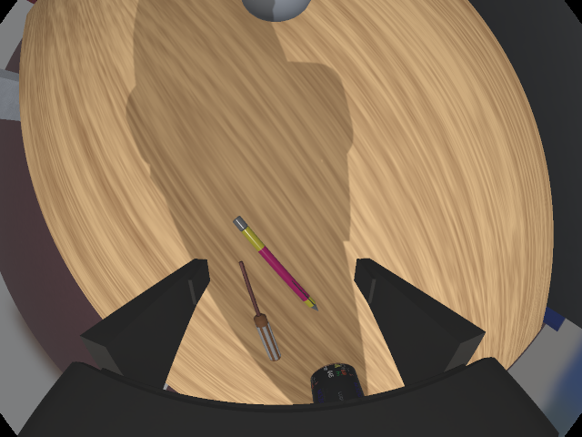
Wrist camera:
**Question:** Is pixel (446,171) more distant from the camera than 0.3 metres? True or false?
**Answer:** false

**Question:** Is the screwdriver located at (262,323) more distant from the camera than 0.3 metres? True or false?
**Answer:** false

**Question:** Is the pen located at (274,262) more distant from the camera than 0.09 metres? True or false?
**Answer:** true

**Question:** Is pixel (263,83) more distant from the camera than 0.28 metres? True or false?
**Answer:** false

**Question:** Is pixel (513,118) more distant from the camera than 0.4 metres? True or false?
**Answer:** false

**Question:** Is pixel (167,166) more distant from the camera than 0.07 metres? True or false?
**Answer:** true

